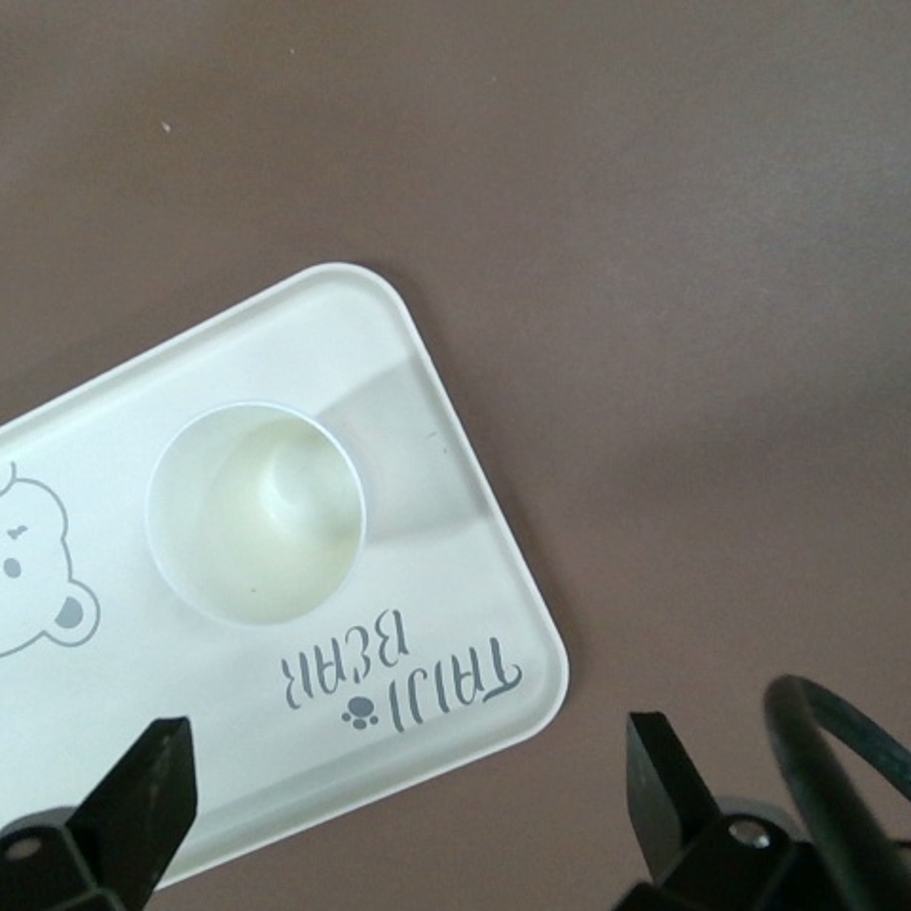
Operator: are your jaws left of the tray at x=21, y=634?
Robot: no
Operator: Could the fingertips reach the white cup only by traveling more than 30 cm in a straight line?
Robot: no
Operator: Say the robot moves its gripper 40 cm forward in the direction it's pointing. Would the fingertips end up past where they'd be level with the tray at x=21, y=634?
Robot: yes
